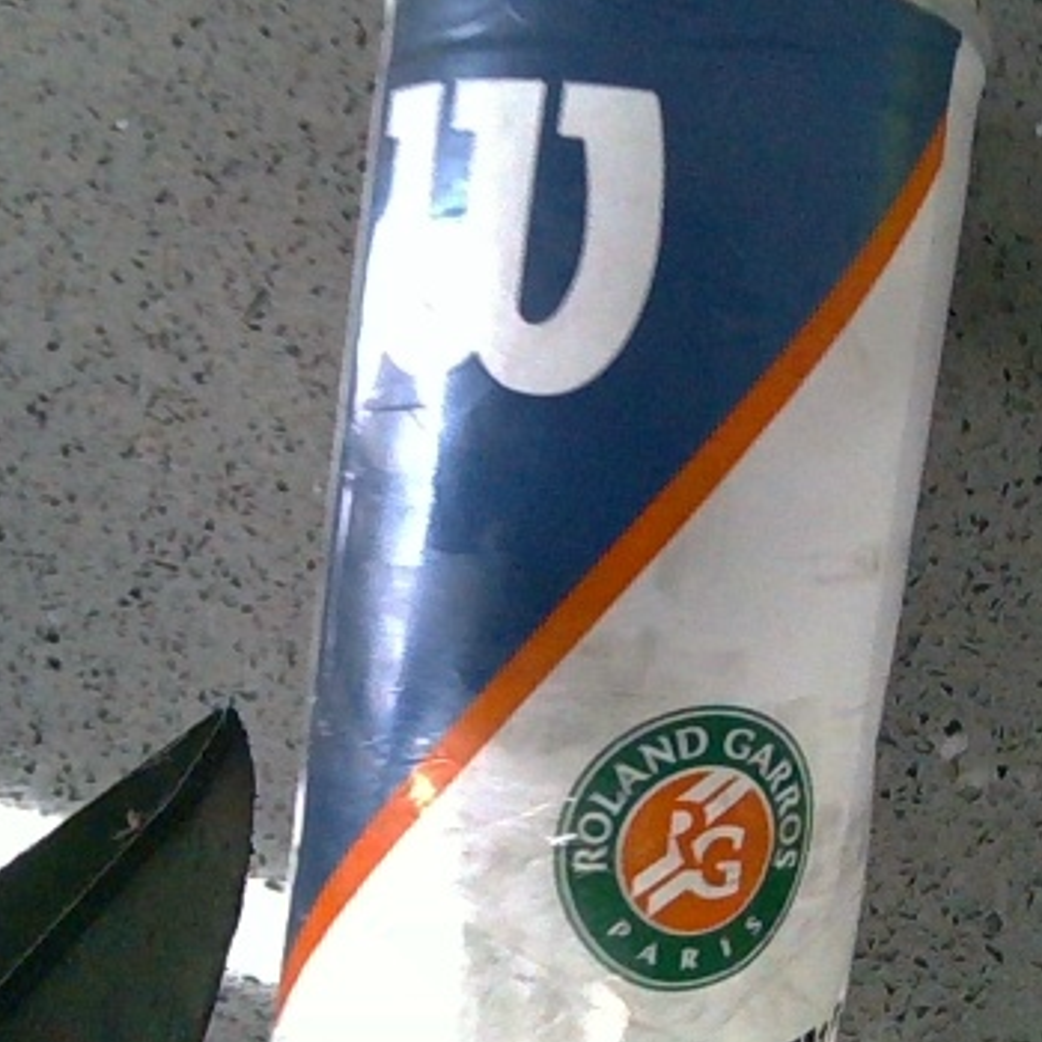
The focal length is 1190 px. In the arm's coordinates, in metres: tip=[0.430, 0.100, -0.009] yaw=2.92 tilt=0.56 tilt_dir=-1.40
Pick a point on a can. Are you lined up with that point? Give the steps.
Can: at (632, 593)
Where the gripper would land: (751, 713)
Gap right in the picture ≈ -0.010 m
Gap up in the picture ≈ 0.012 m
Picture right, in the arm's axes = (cos(yaw), sin(yaw)) = (cos(2.92), sin(2.92)) = (-0.976, 0.220)
Picture up, in the arm's axes = (-sin(yaw), cos(yaw)) = (-0.220, -0.976)
Move = gap right * picture right + gap up * picture up = -0.010 * (-0.976, 0.220) + 0.012 * (-0.220, -0.976) = (0.007, -0.014) m
Target = tip + move = (0.430, 0.100) + (0.007, -0.014) = (0.437, 0.086) m
Distance to move = sqrt(0.007^2 + (-0.014)^2) = 0.016 m
Lined up (within 0.02 m)? 0.016 < 0.02, so yes
